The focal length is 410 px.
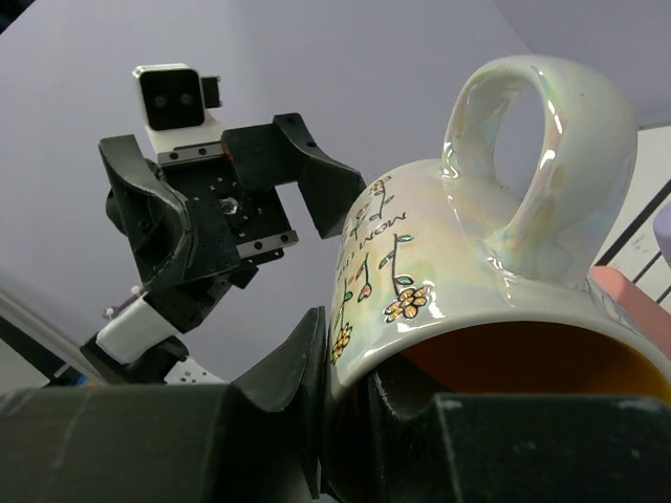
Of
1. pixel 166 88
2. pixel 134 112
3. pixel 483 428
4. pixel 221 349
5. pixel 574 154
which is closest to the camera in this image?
pixel 483 428

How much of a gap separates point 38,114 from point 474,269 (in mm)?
888

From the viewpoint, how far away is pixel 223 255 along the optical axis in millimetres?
265

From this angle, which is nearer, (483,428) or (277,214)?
(483,428)

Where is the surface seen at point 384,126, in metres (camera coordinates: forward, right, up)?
(0.802, 0.079, 0.257)

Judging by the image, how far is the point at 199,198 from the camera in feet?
0.919

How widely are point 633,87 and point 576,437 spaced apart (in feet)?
2.909

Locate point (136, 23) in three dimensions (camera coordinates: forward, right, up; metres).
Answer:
(0.719, -0.365, 0.414)

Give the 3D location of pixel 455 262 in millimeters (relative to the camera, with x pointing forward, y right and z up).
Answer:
(94, 25, -1)

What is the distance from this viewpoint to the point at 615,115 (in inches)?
3.22

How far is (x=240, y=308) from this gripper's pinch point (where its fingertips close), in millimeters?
713

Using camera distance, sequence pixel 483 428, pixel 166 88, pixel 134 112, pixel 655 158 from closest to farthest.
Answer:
pixel 483 428 < pixel 166 88 < pixel 655 158 < pixel 134 112

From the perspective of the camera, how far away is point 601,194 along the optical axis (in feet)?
0.273

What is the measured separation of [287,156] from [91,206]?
2.044 feet

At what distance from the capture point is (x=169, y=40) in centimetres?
73.0

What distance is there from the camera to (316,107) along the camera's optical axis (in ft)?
2.561

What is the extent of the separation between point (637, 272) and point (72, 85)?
0.928 m

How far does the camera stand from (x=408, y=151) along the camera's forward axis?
816mm

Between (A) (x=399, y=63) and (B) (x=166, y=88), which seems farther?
(A) (x=399, y=63)

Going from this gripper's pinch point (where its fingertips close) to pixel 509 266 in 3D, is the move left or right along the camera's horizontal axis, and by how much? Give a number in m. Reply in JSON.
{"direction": "right", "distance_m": 0.039}

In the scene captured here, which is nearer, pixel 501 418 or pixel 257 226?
pixel 501 418

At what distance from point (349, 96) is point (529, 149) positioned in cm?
38.8

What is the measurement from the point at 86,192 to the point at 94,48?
0.828 ft

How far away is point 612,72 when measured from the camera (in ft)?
2.348

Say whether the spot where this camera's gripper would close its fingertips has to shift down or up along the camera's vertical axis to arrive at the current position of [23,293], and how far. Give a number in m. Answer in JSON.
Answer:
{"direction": "down", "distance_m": 0.050}

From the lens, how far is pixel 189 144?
295 mm

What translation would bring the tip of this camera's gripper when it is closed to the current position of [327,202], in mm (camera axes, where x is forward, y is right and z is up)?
(125, -9, 55)
